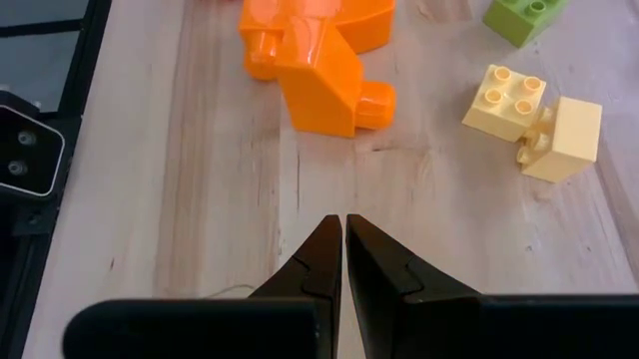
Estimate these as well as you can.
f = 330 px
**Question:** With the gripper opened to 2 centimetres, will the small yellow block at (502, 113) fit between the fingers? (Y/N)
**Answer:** N

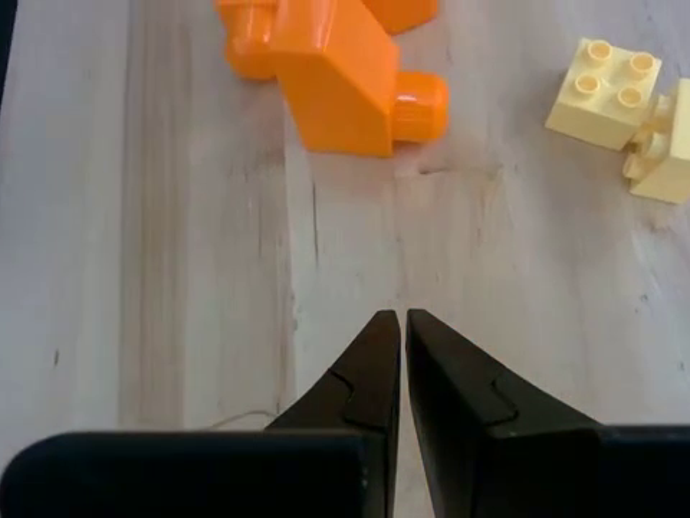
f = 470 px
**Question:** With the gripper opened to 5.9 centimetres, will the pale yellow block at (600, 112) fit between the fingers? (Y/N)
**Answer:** Y

